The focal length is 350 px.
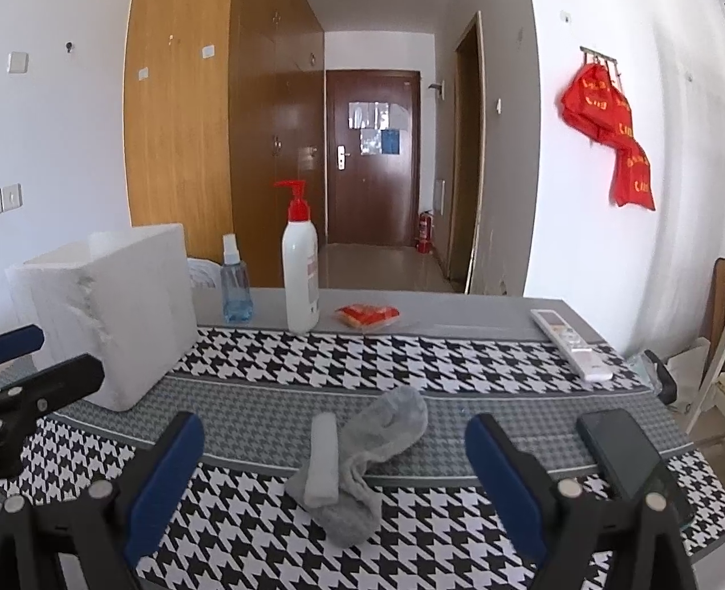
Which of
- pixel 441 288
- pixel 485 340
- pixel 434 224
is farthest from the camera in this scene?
pixel 434 224

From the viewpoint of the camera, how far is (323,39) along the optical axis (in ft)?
10.136

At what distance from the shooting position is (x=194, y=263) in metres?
1.438

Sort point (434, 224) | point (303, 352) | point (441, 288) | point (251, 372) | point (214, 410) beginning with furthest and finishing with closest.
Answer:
point (434, 224), point (441, 288), point (303, 352), point (251, 372), point (214, 410)

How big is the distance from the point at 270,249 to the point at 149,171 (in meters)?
0.854

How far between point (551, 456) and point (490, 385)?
0.379 ft

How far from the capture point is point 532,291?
4.470 ft

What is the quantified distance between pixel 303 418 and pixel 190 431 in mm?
224

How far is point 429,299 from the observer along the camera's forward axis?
0.578 m

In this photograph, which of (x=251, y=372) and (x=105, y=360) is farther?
(x=251, y=372)

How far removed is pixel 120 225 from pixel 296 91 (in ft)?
5.417

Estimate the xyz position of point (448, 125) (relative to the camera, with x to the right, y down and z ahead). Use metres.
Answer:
(0.785, -1.513, 2.812)

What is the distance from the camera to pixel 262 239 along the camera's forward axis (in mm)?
1844

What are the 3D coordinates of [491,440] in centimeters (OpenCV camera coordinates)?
(3.9, 4.2, 9.3)

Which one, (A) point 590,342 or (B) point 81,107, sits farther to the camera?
(B) point 81,107

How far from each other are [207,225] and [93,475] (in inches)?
55.83

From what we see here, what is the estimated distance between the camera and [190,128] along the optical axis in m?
1.283

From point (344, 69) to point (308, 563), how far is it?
4.081 meters

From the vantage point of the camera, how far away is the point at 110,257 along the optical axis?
0.847 feet

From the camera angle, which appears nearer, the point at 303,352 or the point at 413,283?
the point at 303,352

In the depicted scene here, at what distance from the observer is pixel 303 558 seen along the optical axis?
0.570 ft

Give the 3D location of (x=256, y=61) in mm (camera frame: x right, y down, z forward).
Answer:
(-515, -1225, 1458)

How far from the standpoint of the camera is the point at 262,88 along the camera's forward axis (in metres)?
1.611
